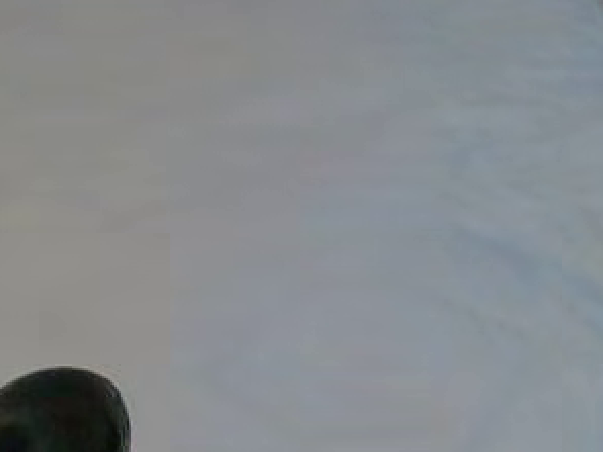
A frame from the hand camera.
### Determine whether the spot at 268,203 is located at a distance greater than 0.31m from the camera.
Yes.

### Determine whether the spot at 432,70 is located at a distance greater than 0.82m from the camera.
No.

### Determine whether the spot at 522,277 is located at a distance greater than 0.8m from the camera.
No.

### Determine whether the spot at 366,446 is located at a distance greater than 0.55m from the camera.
No.

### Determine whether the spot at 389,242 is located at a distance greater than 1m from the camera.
No.

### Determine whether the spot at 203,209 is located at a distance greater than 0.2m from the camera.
Yes.

